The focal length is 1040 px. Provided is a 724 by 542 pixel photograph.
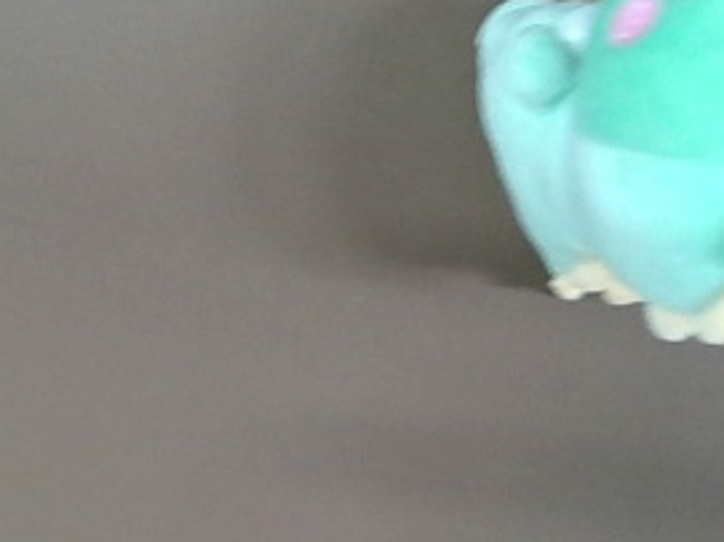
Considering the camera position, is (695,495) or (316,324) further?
(695,495)

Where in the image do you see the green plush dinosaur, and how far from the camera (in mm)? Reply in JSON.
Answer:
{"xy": [717, 126], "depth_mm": 310}

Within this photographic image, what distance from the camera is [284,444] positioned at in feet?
1.668

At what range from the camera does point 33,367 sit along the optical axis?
19.18 inches

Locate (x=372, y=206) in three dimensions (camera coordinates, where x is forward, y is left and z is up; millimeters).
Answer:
(483, -4, 29)

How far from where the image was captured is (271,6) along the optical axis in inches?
17.99

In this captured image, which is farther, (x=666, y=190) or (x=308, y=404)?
(x=308, y=404)

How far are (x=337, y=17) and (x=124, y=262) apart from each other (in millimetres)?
148

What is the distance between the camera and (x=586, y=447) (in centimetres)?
52.3

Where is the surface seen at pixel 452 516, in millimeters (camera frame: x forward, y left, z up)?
(526, -45, -125)

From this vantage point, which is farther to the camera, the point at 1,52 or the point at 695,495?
the point at 695,495

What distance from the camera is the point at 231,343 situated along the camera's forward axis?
1.617 feet

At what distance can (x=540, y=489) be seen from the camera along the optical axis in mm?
527

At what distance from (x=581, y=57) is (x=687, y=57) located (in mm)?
50

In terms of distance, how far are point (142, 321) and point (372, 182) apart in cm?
12.6

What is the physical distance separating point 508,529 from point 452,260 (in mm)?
146

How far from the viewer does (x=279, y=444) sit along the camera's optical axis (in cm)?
50.8

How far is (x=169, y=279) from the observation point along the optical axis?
483 mm
